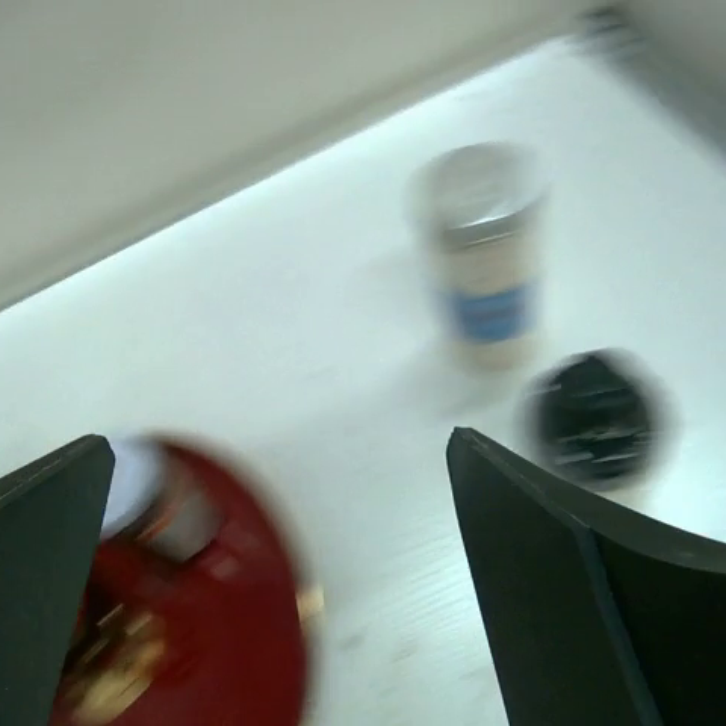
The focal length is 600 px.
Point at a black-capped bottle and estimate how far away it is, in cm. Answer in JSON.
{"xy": [590, 413], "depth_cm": 25.2}
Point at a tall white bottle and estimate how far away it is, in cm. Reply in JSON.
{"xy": [484, 250], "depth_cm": 30.7}
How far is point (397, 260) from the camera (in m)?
0.482
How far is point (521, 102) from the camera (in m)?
0.527
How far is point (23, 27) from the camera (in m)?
0.447
